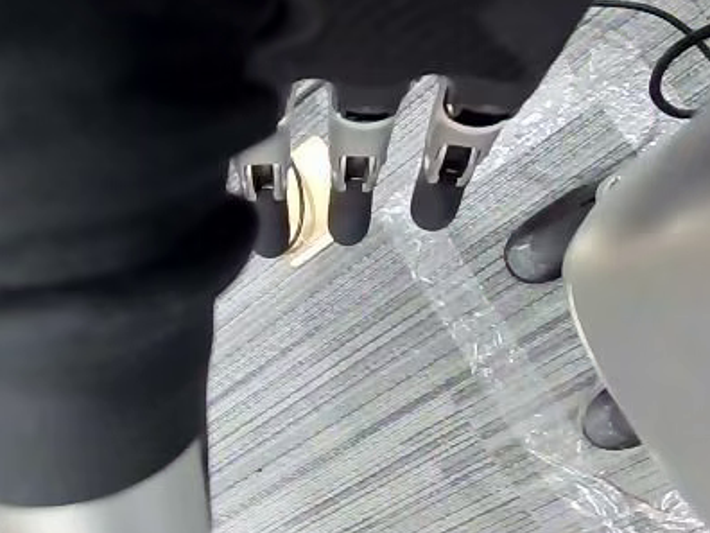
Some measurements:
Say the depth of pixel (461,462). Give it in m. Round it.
0.63 m
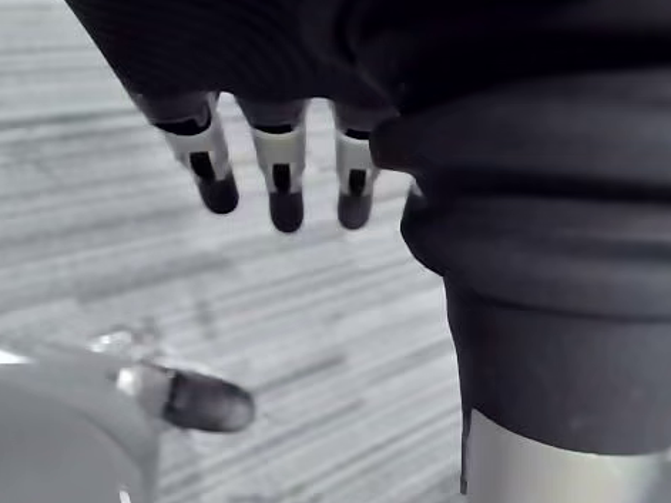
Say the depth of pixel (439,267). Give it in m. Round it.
0.06 m
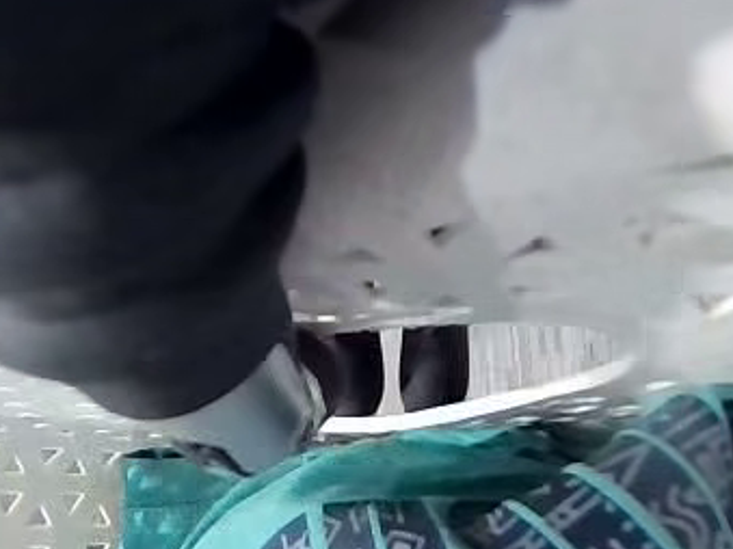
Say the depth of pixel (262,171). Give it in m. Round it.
0.06 m
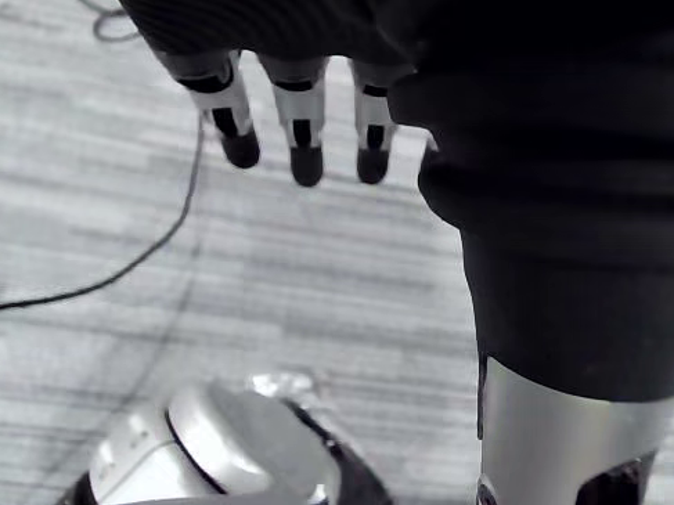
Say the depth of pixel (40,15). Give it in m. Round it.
0.67 m
